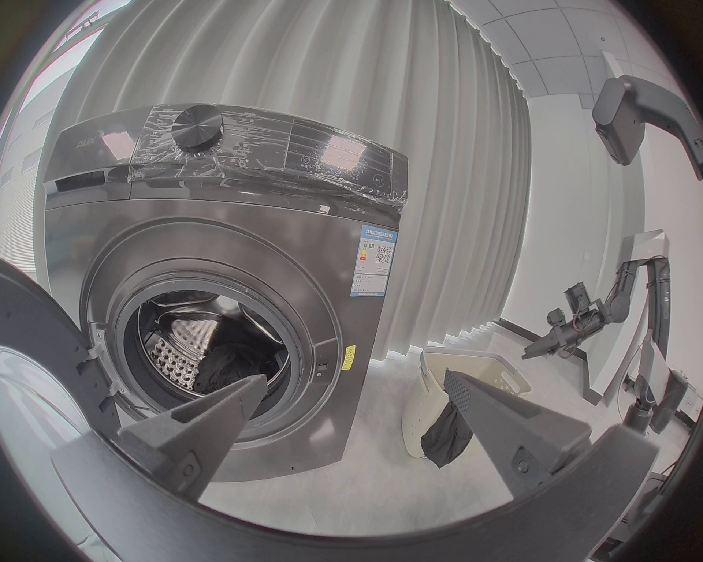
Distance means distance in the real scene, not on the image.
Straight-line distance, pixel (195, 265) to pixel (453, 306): 1.389m.
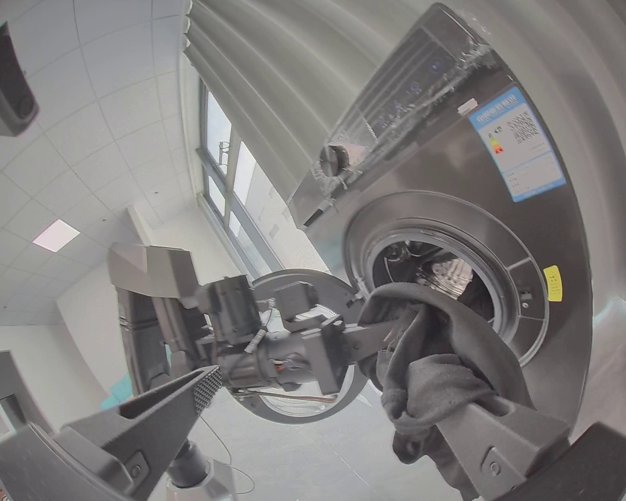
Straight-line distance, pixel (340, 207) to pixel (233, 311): 0.315m.
